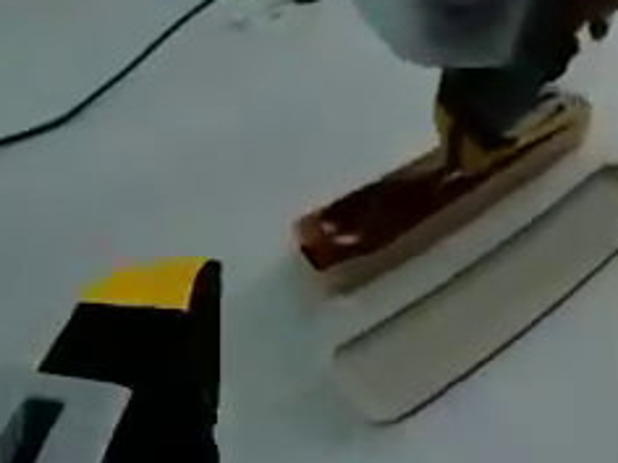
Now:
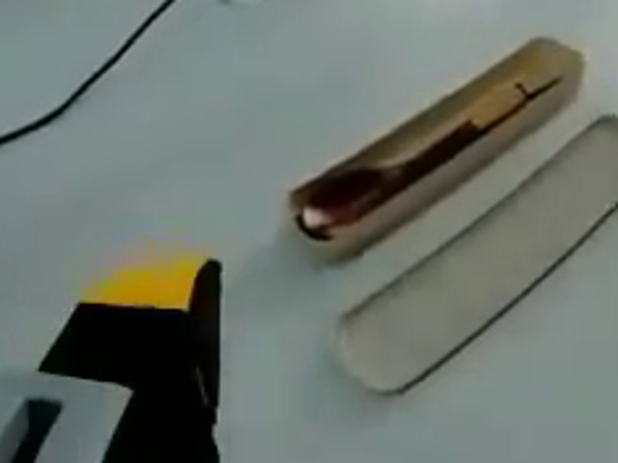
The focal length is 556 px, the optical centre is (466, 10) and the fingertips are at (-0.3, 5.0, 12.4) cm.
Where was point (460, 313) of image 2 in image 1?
[460, 348]
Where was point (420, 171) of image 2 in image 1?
[425, 209]
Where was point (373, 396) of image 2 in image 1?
[371, 425]
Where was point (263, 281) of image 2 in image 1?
[264, 304]
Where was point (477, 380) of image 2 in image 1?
[475, 413]
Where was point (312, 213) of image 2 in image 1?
[317, 239]
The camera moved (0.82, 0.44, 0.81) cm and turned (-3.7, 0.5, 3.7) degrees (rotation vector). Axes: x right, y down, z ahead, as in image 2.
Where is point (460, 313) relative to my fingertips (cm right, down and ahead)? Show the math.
In image 1: (460, 348)
Lens distortion: too large to triangulate
Estimated depth ≈ 26.7 cm
Right of the camera ≈ -0.3 cm
Down from the camera ≈ 16.3 cm
Offset = (right, down, depth) − fingertips = (-0.3, 16.3, 26.7) − (-0.3, 5.0, 12.4) = (0.0, 11.3, 14.3) cm
Between the fingers? no
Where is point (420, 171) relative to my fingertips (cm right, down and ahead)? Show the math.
In image 1: (425, 209)
Lens distortion: too large to triangulate
Estimated depth ≈ 33.8 cm
Right of the camera ≈ -2.9 cm
Down from the camera ≈ 10.1 cm
Offset = (right, down, depth) − fingertips = (-2.9, 10.1, 33.8) − (-0.3, 5.0, 12.4) = (-2.6, 5.1, 21.4) cm
Between the fingers? no
